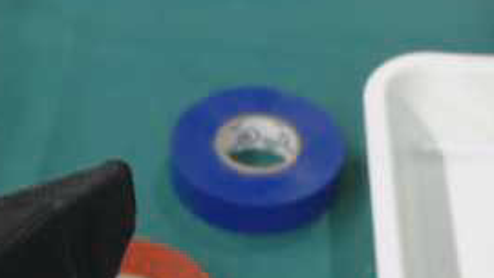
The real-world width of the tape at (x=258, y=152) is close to 7.1 centimeters.
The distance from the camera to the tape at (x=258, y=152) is 51.8 centimeters.
